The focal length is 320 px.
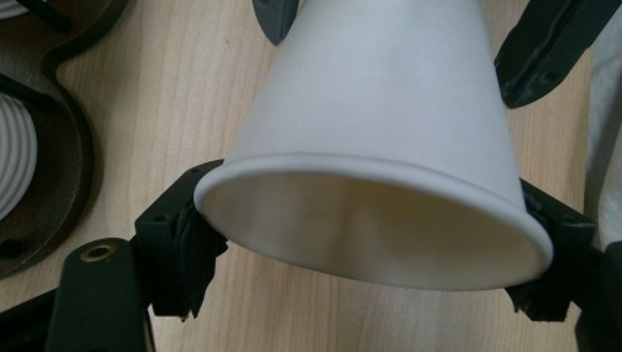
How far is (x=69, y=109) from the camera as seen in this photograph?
0.14 meters

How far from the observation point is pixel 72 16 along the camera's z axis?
147 mm

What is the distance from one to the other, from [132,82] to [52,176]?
5.6 centimetres

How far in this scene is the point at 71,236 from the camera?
14.8 centimetres

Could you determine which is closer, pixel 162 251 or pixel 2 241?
pixel 162 251

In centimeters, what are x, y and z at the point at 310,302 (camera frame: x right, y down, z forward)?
(0.0, 6.2, 15.7)

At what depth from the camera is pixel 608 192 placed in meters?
0.17

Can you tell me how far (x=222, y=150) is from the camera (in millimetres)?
159

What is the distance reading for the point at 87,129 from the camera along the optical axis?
150 millimetres

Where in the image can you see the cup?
(382, 110)

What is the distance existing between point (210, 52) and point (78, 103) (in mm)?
69

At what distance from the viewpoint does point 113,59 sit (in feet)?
0.52

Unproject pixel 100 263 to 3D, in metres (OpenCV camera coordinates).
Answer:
(-0.041, 0.017, 0.061)

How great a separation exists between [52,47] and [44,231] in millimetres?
83

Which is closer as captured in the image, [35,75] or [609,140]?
[35,75]

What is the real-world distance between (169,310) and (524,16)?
127 millimetres

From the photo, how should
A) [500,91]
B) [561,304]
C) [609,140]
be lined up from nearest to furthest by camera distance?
[561,304] < [500,91] < [609,140]

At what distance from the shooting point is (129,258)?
6.3 cm
